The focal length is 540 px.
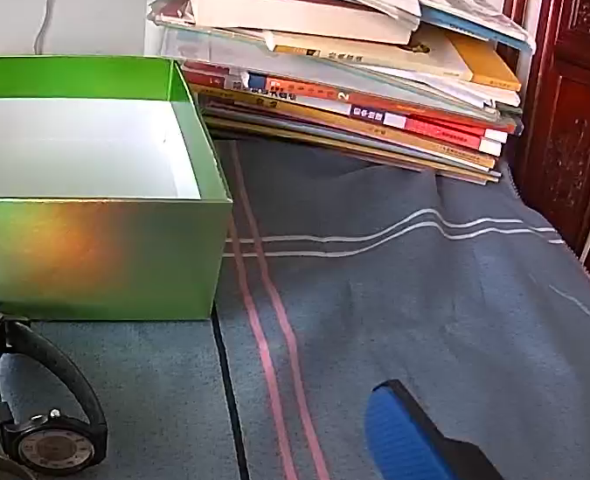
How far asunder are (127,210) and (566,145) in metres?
0.765

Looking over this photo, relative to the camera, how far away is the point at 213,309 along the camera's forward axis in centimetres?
28.1

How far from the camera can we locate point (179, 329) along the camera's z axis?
26.3 cm

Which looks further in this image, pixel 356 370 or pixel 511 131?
pixel 511 131

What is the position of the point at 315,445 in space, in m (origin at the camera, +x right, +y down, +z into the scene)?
(0.013, 0.089, 0.226)

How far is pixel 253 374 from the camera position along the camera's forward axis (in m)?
0.248

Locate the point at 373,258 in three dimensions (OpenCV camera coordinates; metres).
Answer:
(0.050, 0.011, 0.341)

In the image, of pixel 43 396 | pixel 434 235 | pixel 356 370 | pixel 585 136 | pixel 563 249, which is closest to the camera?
pixel 43 396

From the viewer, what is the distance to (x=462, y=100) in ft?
1.369

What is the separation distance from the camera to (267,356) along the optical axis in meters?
0.258

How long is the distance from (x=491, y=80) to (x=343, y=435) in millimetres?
329

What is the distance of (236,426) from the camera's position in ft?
0.734

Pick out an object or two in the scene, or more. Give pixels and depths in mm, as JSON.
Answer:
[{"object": "black watch", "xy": [54, 418], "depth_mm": 167}]

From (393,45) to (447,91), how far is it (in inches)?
2.19

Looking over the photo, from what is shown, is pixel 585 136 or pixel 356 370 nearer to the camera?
pixel 356 370

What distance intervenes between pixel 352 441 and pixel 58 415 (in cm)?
13.0

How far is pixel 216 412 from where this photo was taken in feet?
0.747

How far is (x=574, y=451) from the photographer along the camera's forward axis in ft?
0.830
